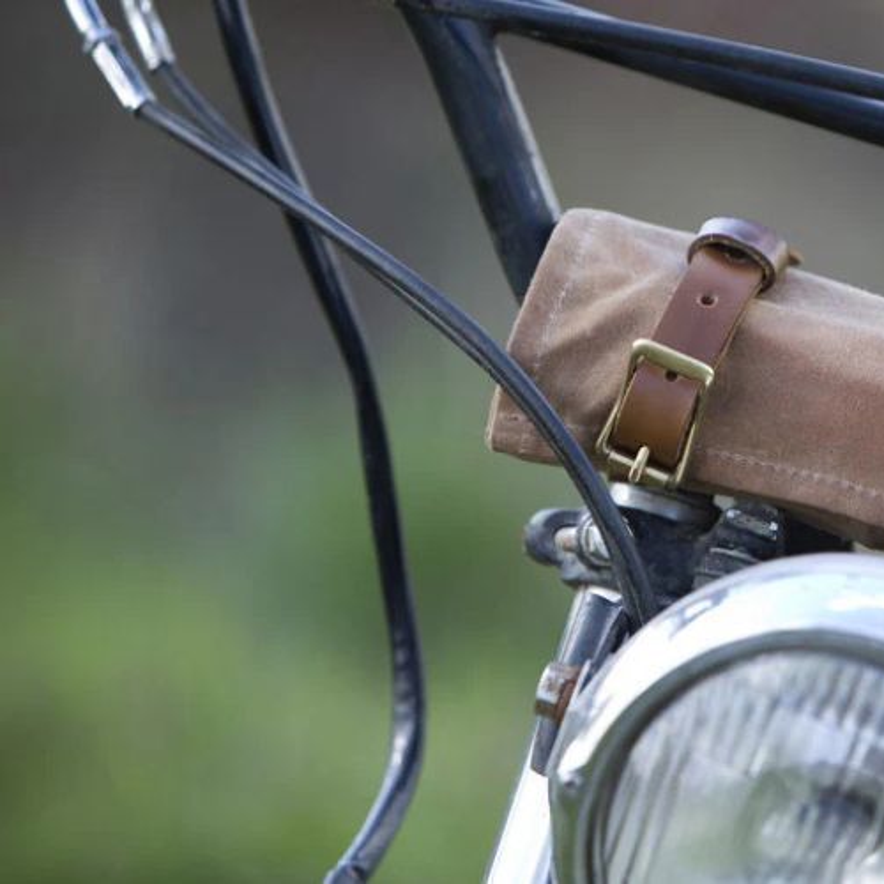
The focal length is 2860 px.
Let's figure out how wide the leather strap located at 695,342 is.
It's about 2.2 centimeters across.

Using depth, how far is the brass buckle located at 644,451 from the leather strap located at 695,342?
Around 3.7 centimeters.

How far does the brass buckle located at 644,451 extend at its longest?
My estimate is 4.2 centimeters.

